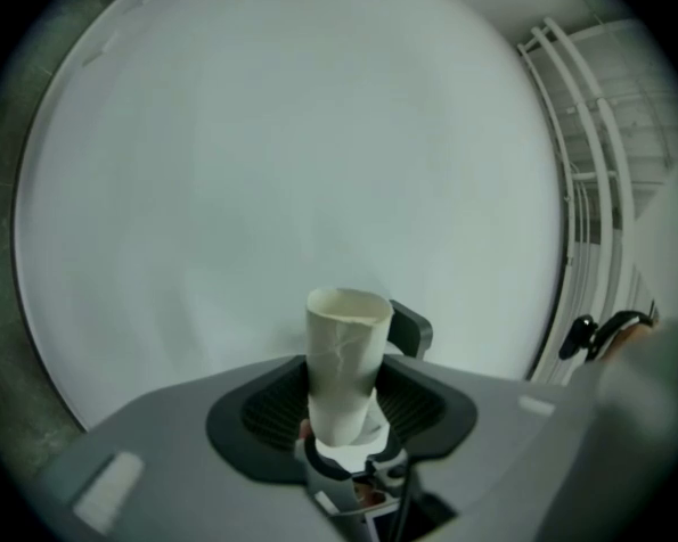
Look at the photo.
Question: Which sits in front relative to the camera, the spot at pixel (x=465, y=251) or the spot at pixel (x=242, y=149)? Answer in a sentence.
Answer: In the comparison between the spot at pixel (x=465, y=251) and the spot at pixel (x=242, y=149), the closer to the camera is the spot at pixel (x=242, y=149).

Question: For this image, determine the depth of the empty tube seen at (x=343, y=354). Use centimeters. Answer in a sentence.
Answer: The range from the camera to the empty tube seen at (x=343, y=354) is 8.6 cm.

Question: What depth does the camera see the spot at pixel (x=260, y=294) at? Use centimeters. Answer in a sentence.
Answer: The camera is separated from the spot at pixel (x=260, y=294) by 21.2 cm.

